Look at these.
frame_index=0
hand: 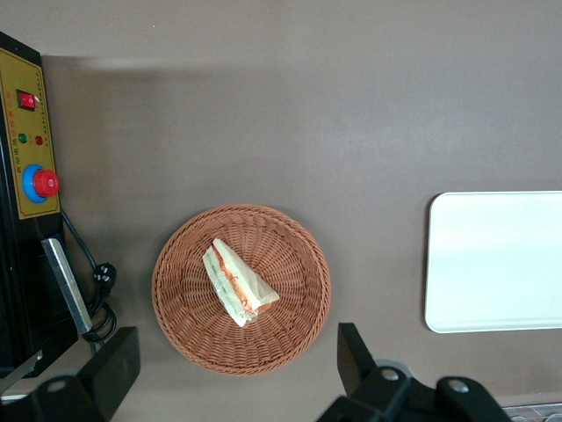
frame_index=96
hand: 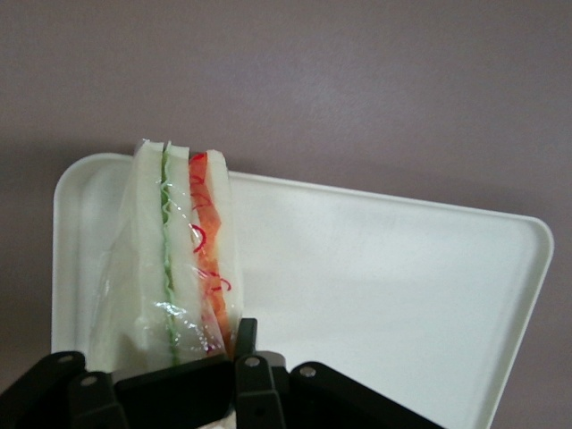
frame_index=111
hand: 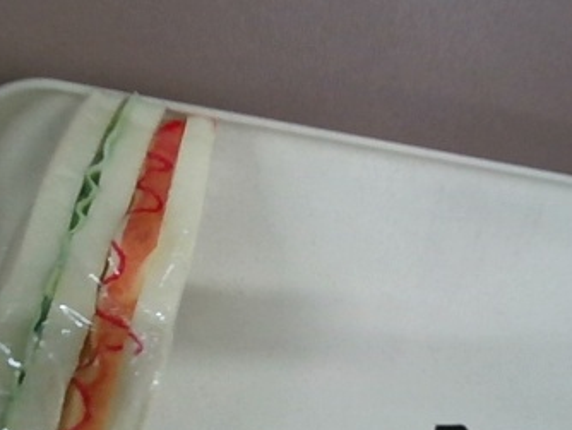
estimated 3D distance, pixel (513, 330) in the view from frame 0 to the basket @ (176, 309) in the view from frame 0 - 63.8 cm
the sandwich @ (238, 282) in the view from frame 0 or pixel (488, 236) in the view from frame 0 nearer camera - the sandwich @ (238, 282) in the view from frame 0
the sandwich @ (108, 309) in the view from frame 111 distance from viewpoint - 20.3 cm
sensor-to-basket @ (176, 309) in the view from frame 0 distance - 58.3 cm
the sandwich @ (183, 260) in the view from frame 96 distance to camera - 14.3 cm
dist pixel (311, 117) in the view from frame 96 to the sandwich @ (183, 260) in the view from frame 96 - 14.7 cm
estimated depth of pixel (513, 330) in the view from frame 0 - 65.7 cm
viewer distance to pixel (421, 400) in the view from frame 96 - 32.5 cm
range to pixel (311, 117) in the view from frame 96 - 24.5 cm
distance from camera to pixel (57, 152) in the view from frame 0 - 56.7 cm
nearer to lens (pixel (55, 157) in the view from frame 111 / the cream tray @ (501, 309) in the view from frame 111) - pixel (55, 157) in the view from frame 111
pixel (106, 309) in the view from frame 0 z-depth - 59.9 cm
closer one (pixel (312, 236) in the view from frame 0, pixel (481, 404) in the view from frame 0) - pixel (481, 404) in the view from frame 0
